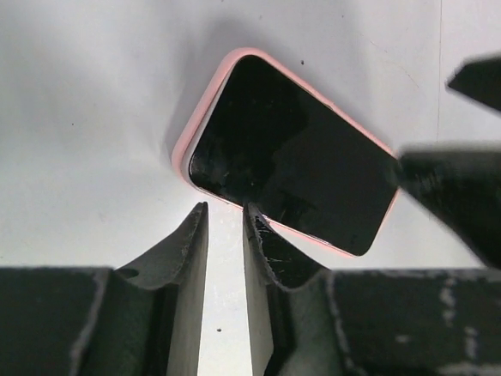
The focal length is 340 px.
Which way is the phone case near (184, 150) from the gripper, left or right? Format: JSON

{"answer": "left"}

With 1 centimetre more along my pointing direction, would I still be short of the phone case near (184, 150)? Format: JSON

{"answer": true}

